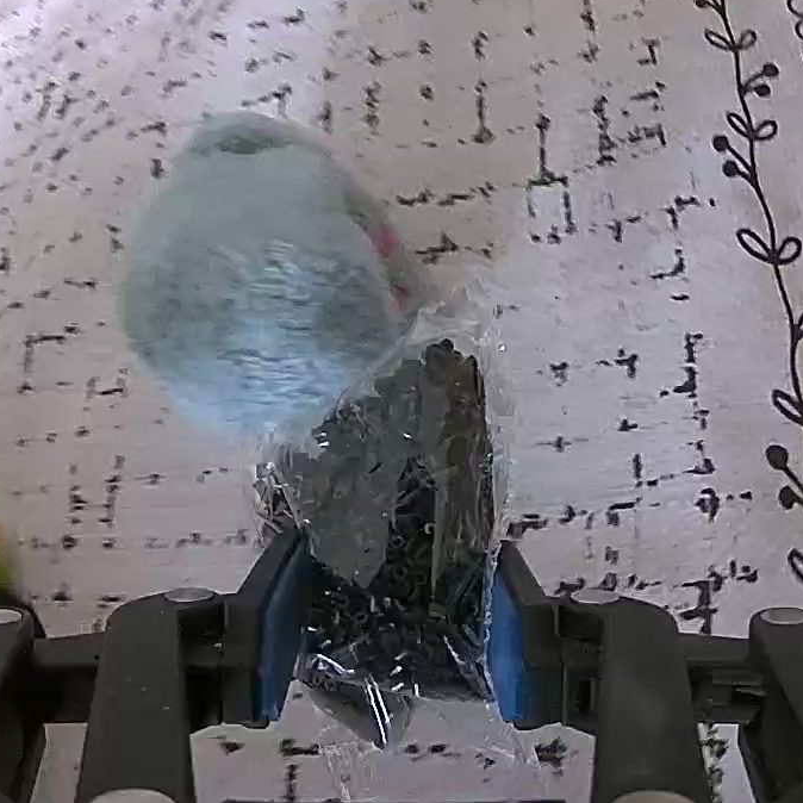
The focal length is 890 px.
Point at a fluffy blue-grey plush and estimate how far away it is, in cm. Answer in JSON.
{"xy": [273, 285], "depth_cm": 20.9}
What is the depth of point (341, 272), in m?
0.213
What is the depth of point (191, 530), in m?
0.278
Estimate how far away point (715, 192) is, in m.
0.246
